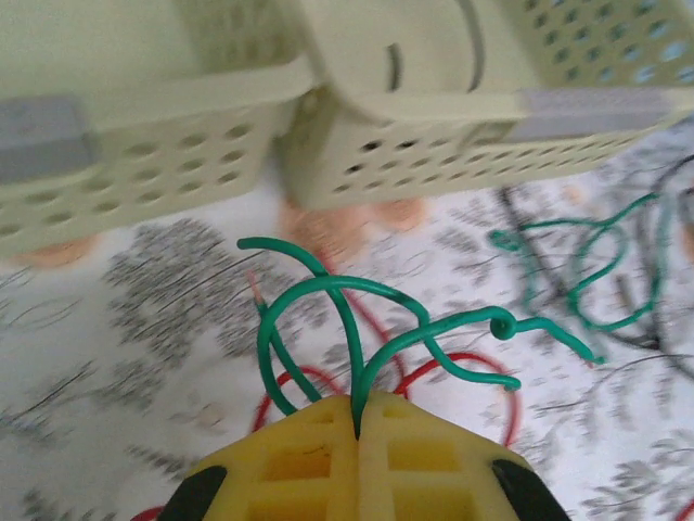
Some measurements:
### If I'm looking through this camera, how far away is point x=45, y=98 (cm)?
About 8.9 centimetres.

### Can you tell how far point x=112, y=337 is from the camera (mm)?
Its depth is about 151 millimetres.

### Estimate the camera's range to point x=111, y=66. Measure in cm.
18.6 centimetres or so.

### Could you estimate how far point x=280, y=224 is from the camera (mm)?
Around 188 millimetres.

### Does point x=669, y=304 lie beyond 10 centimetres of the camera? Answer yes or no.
yes

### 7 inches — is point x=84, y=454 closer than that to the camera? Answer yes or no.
yes

